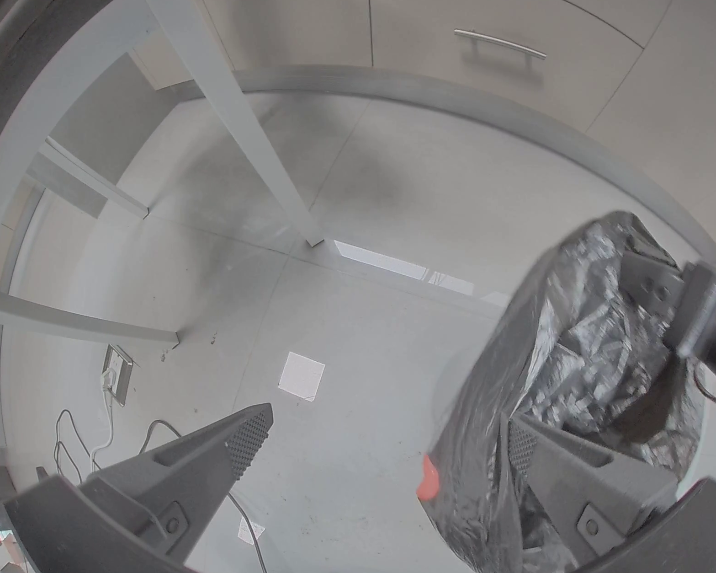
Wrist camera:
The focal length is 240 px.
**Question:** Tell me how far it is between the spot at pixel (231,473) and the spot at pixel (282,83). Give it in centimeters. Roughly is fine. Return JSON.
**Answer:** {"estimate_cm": 81}

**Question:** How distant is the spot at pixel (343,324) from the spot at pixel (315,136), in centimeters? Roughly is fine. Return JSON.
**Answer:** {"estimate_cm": 42}

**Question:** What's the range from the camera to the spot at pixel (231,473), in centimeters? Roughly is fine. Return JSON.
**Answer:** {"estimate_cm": 6}

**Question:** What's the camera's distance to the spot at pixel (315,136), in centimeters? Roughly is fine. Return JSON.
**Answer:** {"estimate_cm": 48}

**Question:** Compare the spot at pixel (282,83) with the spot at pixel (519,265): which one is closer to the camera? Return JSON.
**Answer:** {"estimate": "spot at pixel (519,265)"}

